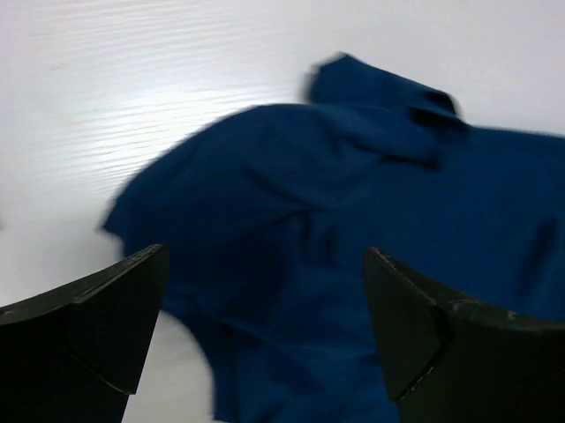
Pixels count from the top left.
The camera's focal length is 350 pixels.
How far into the scene is the blue cloth at (267,206), counting from the camera?
A. 25.7 cm
B. 42.0 cm
Answer:
A.
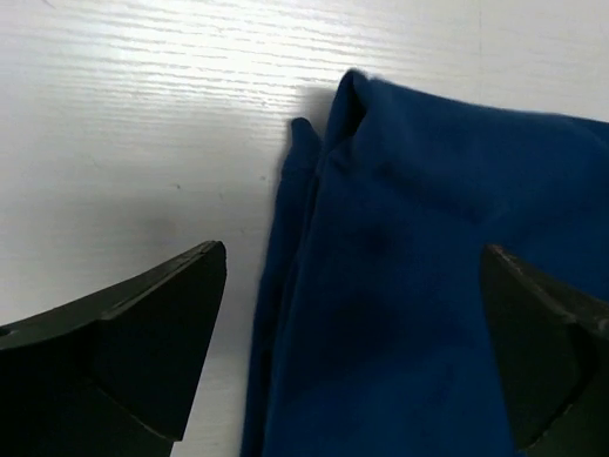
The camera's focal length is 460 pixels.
How far into the scene is the blue cloth at (373,374), counting from the camera?
A. 24.6 cm
B. 45.5 cm
Answer:
A.
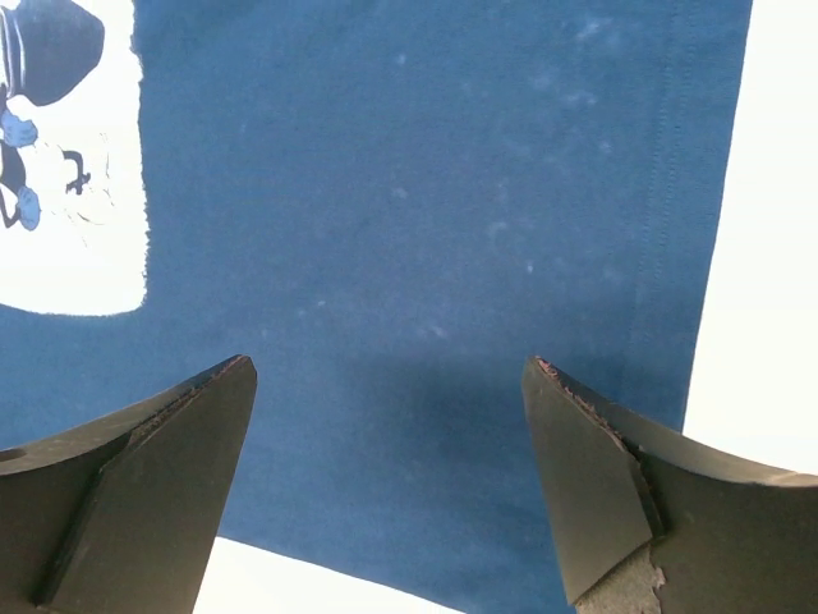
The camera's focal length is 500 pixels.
How far into the scene is the blue cloth at (410,197), counting from the camera?
A. 31.9 cm
B. 21.5 cm
Answer:
B.
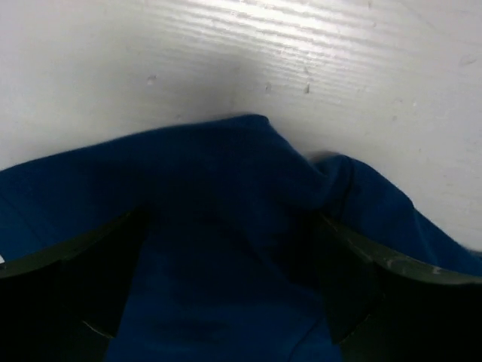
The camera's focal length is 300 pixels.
How far into the scene is the blue cloth at (223,292), counting from the camera?
A. 15.7 cm
B. 7.6 cm
Answer:
A.
